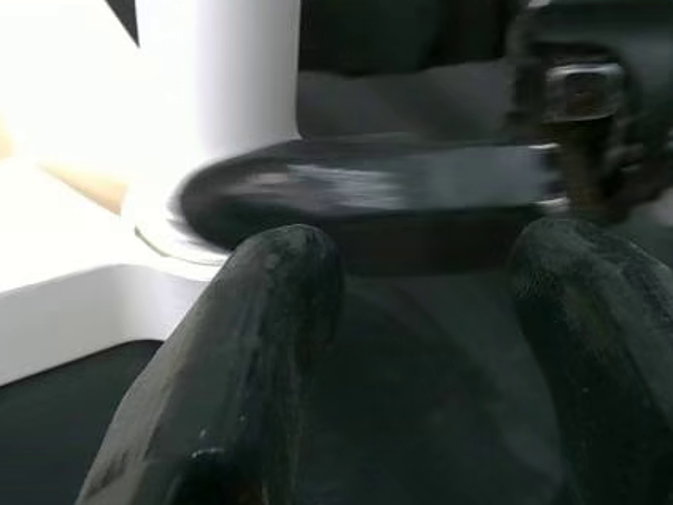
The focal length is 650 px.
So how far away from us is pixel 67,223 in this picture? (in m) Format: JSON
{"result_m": 0.18}
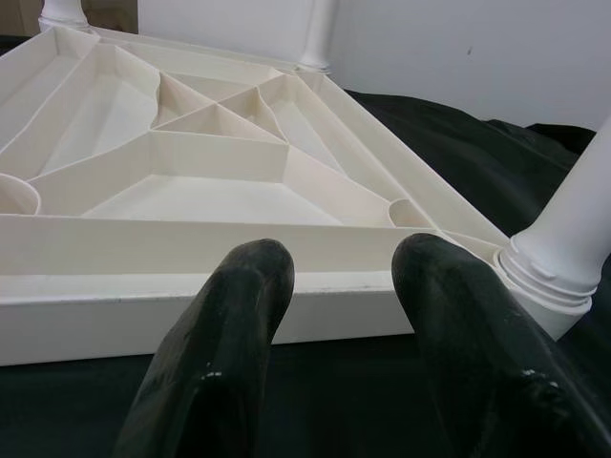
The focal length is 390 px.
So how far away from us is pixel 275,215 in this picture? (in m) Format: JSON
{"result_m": 0.27}
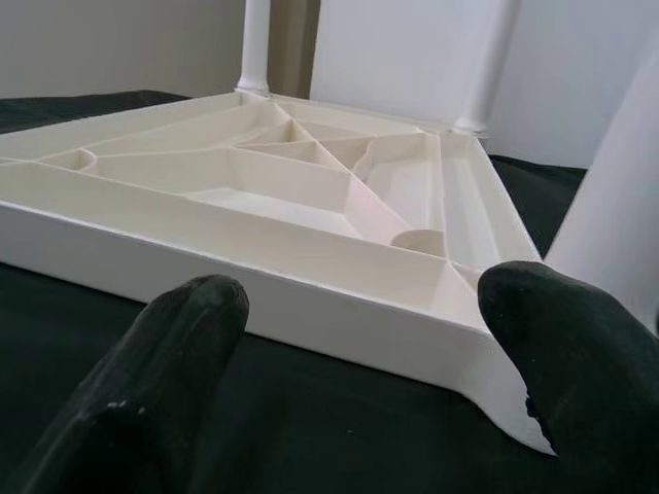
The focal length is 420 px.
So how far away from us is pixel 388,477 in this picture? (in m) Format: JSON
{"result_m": 0.13}
